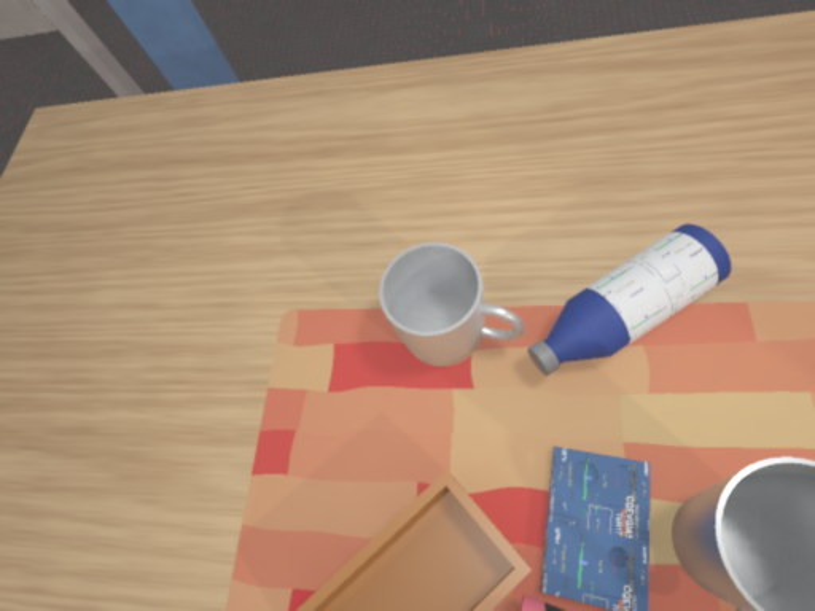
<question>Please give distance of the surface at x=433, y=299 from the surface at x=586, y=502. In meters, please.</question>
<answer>0.235 meters</answer>
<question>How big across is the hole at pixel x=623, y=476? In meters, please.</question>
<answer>0.018 meters</answer>
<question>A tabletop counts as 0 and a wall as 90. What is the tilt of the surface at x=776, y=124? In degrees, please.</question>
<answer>0 deg</answer>
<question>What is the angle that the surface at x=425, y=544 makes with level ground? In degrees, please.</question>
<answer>0 deg</answer>
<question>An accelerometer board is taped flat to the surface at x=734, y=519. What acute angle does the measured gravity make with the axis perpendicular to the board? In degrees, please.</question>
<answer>0 deg</answer>
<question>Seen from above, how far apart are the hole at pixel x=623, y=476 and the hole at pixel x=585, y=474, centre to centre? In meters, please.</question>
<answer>0.031 meters</answer>
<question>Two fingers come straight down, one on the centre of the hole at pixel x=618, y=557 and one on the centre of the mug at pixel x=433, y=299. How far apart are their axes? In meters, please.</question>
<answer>0.250 meters</answer>
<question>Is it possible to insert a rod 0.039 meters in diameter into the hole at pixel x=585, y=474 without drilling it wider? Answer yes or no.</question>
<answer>no</answer>
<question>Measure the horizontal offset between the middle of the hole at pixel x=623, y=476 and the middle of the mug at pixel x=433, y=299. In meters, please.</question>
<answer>0.211 meters</answer>
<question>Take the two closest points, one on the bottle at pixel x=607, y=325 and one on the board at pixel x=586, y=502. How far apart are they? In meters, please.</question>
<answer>0.061 meters</answer>
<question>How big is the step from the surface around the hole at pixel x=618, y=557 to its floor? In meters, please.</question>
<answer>0.008 meters</answer>
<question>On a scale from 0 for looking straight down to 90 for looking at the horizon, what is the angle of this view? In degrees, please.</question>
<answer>27 deg</answer>
